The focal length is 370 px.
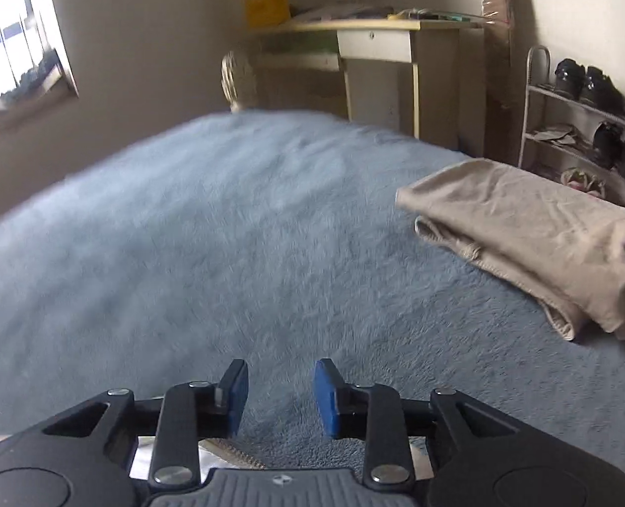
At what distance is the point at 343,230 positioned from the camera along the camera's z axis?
357 millimetres

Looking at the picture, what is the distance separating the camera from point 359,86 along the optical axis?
44.33 inches

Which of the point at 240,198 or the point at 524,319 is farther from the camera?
the point at 240,198

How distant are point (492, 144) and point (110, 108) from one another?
1.370 m

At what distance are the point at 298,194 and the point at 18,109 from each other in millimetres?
1308

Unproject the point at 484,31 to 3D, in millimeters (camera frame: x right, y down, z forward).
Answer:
(574, -736, 963)

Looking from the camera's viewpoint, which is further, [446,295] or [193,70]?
[193,70]

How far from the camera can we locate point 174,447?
0.197 feet

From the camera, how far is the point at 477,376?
21.4cm

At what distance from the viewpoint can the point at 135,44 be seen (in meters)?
1.094

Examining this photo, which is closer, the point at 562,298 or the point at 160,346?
the point at 562,298

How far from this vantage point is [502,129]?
109.5 cm

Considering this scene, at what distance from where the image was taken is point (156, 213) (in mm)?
435

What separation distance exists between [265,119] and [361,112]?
0.587 meters

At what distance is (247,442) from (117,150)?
1.326m

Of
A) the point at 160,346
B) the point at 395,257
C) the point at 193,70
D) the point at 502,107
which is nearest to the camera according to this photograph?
the point at 160,346

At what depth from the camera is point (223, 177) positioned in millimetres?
490

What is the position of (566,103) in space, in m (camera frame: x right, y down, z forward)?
(0.838, -0.506, 0.929)

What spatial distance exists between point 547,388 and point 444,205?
0.571 feet

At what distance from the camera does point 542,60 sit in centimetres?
88.8

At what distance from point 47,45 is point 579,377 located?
214.6cm

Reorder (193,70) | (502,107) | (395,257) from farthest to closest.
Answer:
(193,70) → (502,107) → (395,257)

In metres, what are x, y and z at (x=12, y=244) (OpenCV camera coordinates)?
(-0.482, -0.025, 0.453)
